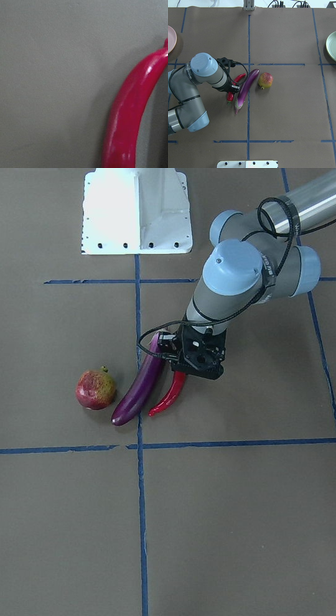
Please tell me the depth of pixel column 160, row 139 as seen from the camera.
(1) 550 millimeters (2) 162 millimeters (3) 299 millimeters
(2)
Please tell me the depth of the chili at column 131, row 117 as seen from the camera.
(1) 32 millimeters (2) 53 millimeters (3) 141 millimeters (4) 87 millimeters
(3)
Please tell me the depth of pixel column 32, row 158 as seen from the camera.
(1) 62 millimeters (2) 155 millimeters (3) 39 millimeters (4) 98 millimeters
(2)
Please tell me the depth of pixel column 99, row 68 as seen from the camera.
(1) 232 millimeters (2) 111 millimeters (3) 160 millimeters
(3)
Please tell me the depth of pixel column 113, row 140 as seen from the camera.
(1) 140 millimeters (2) 73 millimeters (3) 38 millimeters (4) 269 millimeters
(1)
